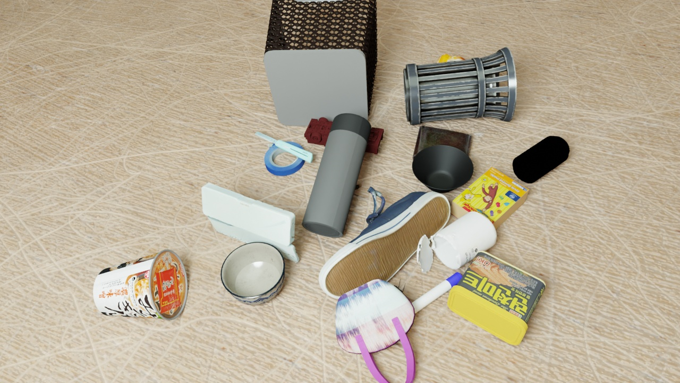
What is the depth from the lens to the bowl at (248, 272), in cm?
89.3
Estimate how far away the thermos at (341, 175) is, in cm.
97.9
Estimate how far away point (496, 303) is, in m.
0.791
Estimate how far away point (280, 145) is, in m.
1.105
